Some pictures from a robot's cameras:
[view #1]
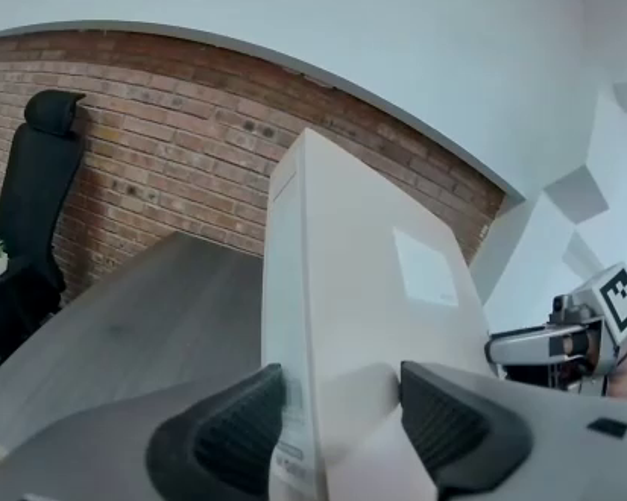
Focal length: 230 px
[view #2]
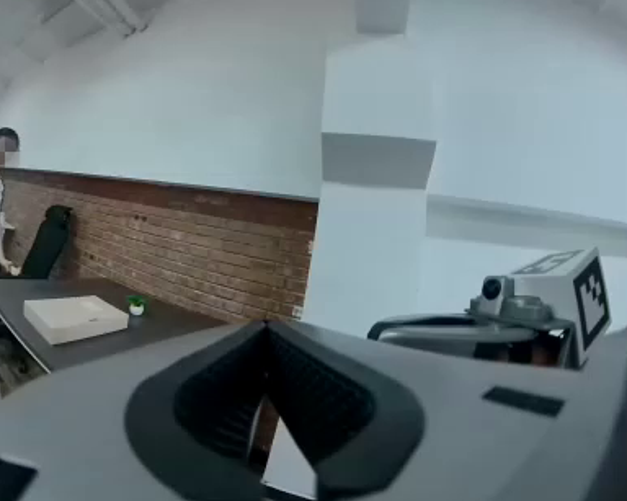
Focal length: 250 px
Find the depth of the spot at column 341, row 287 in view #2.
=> 94.5cm
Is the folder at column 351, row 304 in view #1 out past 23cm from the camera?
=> No
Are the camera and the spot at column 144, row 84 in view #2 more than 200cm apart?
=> No
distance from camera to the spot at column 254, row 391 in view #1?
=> 7.2cm
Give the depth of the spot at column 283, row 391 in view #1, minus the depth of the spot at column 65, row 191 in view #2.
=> -130.8cm
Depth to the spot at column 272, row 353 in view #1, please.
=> 10.2cm
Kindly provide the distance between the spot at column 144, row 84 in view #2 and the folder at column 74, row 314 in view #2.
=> 153.1cm
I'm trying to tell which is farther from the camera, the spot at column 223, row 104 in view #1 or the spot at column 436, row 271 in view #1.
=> The spot at column 223, row 104 in view #1
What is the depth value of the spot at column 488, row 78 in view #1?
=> 57.8cm
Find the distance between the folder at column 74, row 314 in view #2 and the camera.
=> 61.7cm
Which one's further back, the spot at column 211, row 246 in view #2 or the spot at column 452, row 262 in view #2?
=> The spot at column 211, row 246 in view #2
